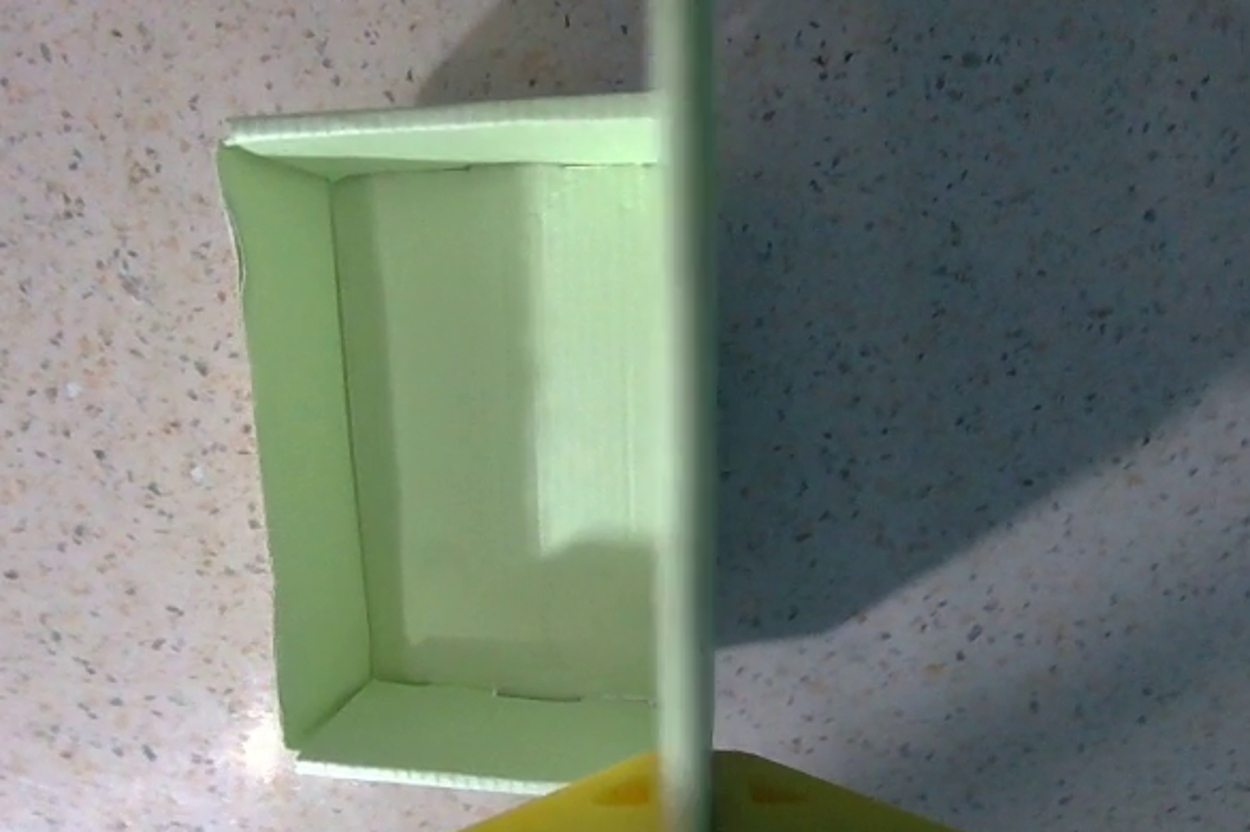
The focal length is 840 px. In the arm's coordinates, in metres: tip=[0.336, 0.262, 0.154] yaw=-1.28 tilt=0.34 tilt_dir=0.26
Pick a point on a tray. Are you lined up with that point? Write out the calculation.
Tray: pixel (459, 451)
Spot straight below the gripper: (689, 543)
Offset right in the picture: about -0.062 m
Offset up in the picture: about 0.027 m
Picture right, in the arm's axes = (cos(yaw), sin(yaw)) = (cos(-1.28), sin(-1.28)) = (0.287, -0.958)
Picture up, in the arm's axes = (-sin(yaw), cos(yaw)) = (0.958, 0.287)
Move = offset right * picture right + offset up * picture up = -0.062 * (0.287, -0.958) + 0.027 * (0.958, 0.287) = (0.008, 0.067) m
New position = tip + move = (0.336, 0.262) + (0.008, 0.067) = (0.344, 0.329) m
Length of the move = sqrt(0.008^2 + 0.067^2) = 0.067 m
Lined up (within 0.02 m)? 0.067 >= 0.02, so no
